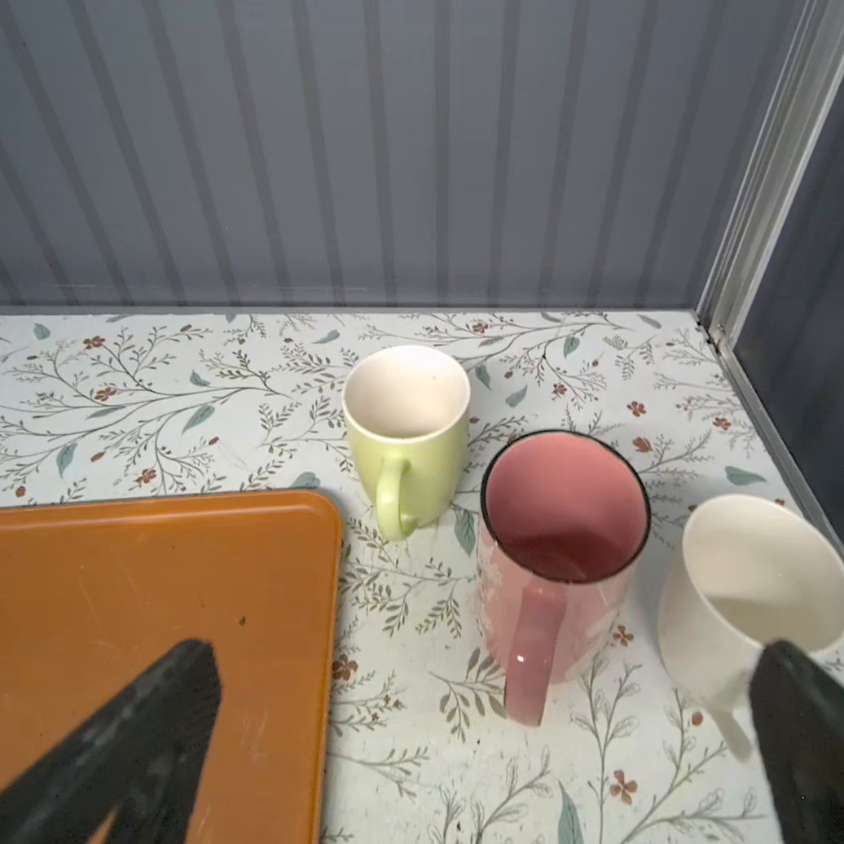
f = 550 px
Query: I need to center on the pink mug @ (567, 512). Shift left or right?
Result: right
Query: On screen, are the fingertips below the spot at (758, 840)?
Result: no
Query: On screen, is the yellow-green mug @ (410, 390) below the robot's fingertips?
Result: no
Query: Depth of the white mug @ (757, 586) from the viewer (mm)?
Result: 330 millimeters
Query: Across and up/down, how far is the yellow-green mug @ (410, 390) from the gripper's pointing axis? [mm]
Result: 62 millimeters left, 106 millimeters down
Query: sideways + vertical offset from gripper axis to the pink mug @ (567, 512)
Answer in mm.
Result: 46 millimeters right, 149 millimeters down
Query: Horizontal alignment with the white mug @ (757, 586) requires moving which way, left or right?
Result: right
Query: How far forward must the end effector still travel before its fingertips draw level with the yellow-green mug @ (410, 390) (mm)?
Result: 280 millimeters
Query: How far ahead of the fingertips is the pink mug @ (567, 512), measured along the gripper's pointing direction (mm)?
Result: 210 millimeters
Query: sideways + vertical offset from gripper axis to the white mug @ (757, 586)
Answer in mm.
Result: 158 millimeters right, 174 millimeters down
